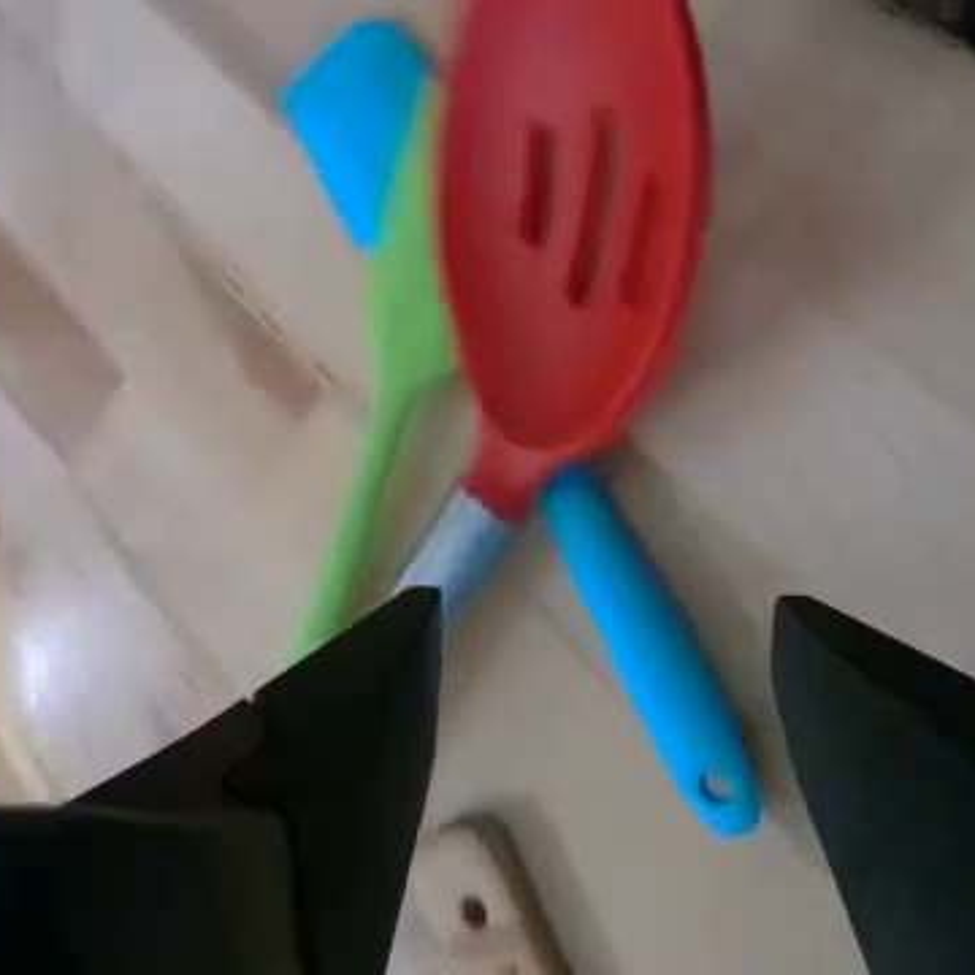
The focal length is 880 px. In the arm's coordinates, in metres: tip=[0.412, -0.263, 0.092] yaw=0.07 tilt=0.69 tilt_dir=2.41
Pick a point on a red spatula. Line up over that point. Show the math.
Red spatula: pixel (575, 93)
Going straight down, the gripper lands at: (777, 632)
Offset right in the picture: about -0.018 m
Offset up in the picture: about 0.093 m
Picture right, in the arm's axes = (cos(yaw), sin(yaw)) = (cos(0.07), sin(0.07)) = (0.998, 0.070)
Picture up, in the arm's axes = (-sin(yaw), cos(yaw)) = (-0.070, 0.998)
Move = offset right * picture right + offset up * picture up = -0.018 * (0.998, 0.070) + 0.093 * (-0.070, 0.998) = (-0.024, 0.092) m
Goal = tip + move = (0.412, -0.263) + (-0.024, 0.092) = (0.388, -0.171) m
Distance to move = sqrt((-0.024)^2 + 0.092^2) = 0.095 m
Lined up already (within 0.02 m)? 0.095 >= 0.02, so no
